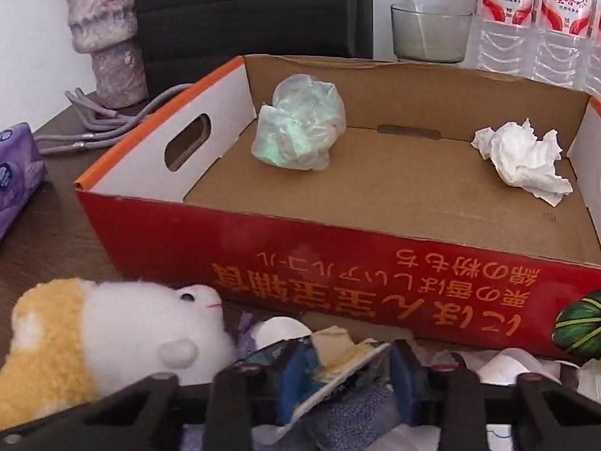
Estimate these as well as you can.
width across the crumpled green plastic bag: 6.4 centimetres.
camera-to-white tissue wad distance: 27.9 centimetres.
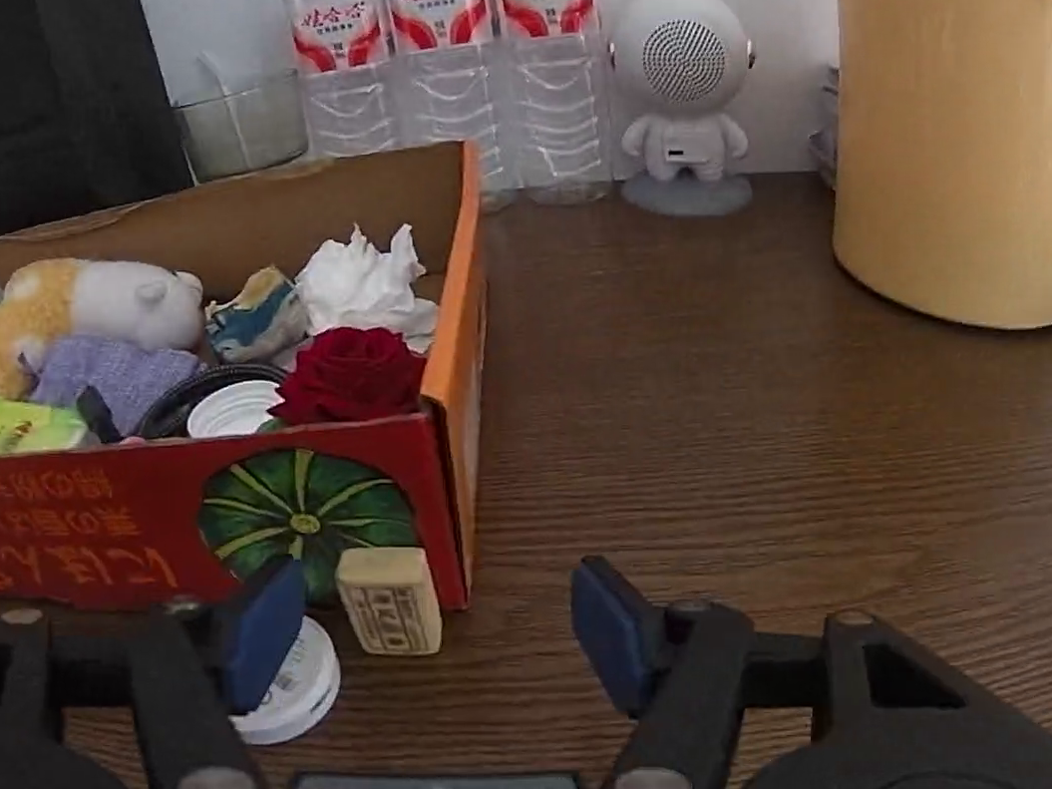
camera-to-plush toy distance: 33.7 centimetres.
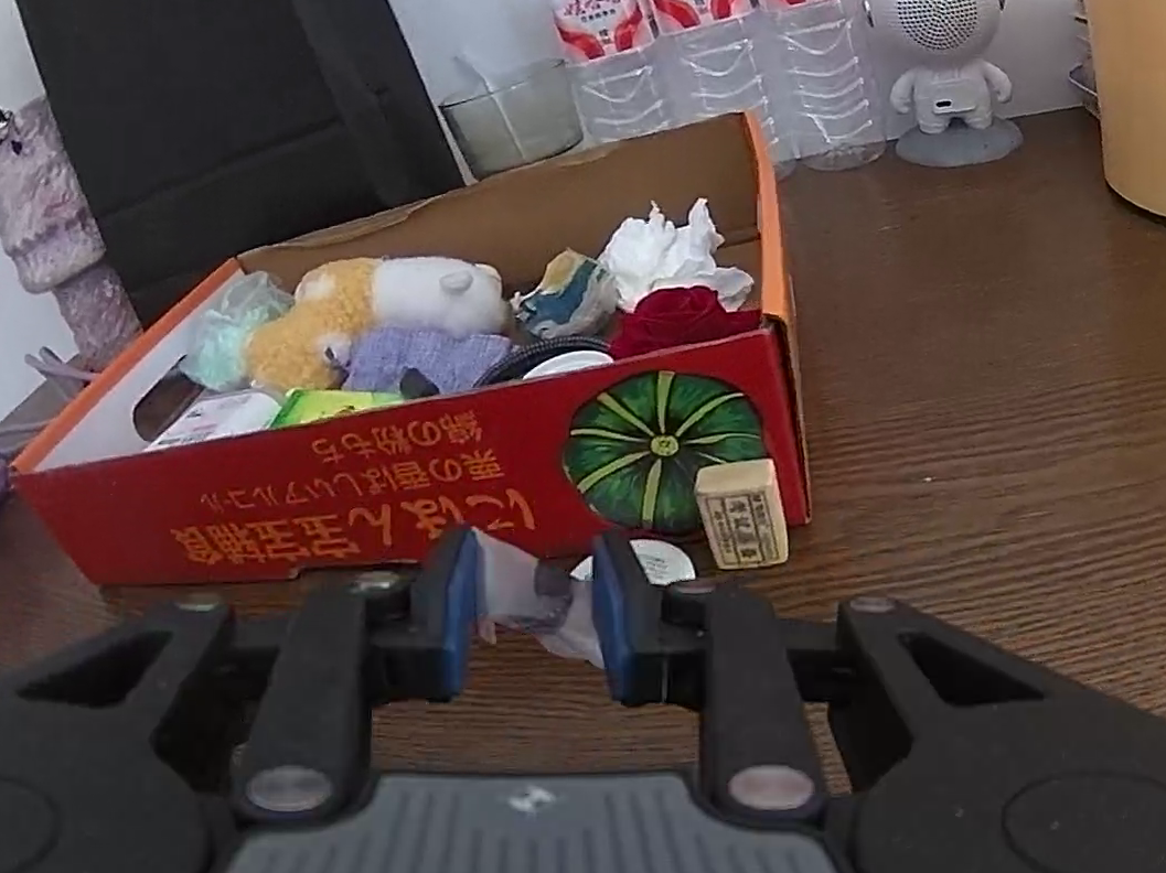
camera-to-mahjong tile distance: 21.9 centimetres.
